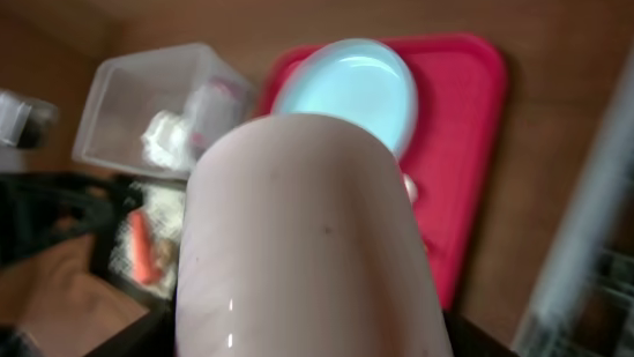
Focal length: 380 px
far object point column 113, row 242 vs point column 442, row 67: Point column 113, row 242.
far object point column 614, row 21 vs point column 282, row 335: Point column 614, row 21.
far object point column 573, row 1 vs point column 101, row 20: Point column 101, row 20.
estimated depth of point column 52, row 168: 877 mm.
